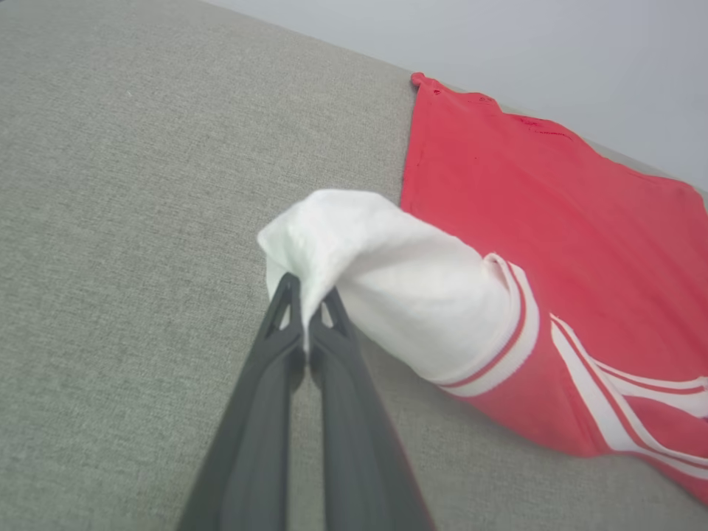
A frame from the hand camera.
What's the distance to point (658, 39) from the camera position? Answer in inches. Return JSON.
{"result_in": 21.5}
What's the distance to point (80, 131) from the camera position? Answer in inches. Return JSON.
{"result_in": 8.0}
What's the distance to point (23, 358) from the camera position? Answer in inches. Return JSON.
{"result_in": 5.4}
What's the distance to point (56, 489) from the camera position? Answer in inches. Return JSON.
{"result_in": 4.9}
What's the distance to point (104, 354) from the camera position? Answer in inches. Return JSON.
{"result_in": 5.8}
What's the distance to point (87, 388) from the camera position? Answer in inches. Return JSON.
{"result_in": 5.6}
